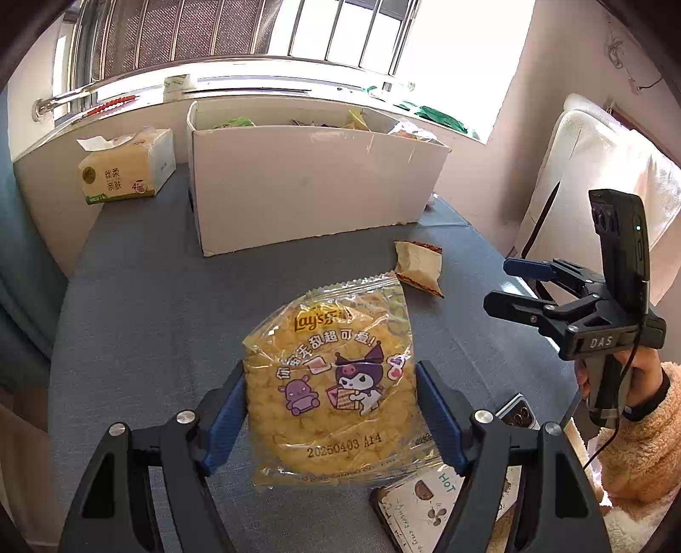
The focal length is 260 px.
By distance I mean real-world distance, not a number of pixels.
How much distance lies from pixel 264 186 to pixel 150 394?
0.183m

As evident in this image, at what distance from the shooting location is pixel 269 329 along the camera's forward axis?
0.360 ft

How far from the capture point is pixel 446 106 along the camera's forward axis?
0.660 meters

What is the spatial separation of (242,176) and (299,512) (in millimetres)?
237

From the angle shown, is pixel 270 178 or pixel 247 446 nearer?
pixel 247 446

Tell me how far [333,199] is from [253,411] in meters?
0.212

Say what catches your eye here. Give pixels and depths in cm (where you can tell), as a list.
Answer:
- printed case (426, 498): 11.7 cm
- tissue pack (128, 168): 23.0 cm
- white covered chair (596, 170)

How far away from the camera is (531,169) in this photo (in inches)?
28.15

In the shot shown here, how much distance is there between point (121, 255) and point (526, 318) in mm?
355

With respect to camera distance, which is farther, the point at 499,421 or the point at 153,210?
the point at 153,210

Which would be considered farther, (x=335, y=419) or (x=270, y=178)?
(x=270, y=178)

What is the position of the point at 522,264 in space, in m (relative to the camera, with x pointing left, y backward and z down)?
(-0.190, -0.216, -0.031)

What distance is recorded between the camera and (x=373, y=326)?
0.112 meters

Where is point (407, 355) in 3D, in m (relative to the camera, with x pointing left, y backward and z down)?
(-0.031, -0.108, 0.026)

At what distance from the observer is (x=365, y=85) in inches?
32.87

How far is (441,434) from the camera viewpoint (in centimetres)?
7.5

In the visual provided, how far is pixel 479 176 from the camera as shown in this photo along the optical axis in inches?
26.58

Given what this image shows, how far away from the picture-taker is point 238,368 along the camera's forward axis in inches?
4.09
